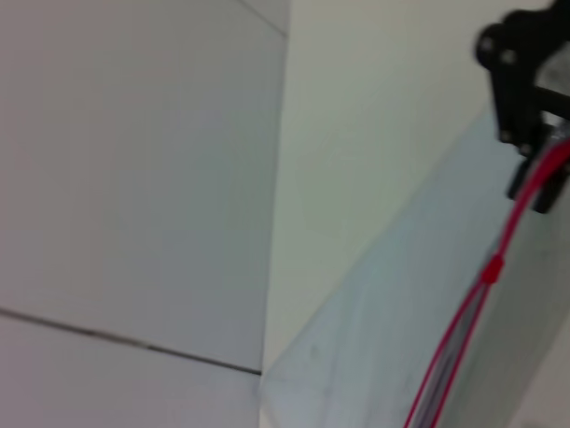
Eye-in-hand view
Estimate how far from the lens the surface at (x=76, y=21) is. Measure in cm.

41.8 centimetres

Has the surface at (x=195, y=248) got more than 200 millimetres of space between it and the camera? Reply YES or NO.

YES

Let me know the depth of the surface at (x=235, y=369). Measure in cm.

47.1 centimetres

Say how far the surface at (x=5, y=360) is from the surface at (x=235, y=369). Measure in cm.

18.7 centimetres

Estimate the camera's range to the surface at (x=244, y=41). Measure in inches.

21.6 inches

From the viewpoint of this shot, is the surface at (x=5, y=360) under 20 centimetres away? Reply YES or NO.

NO

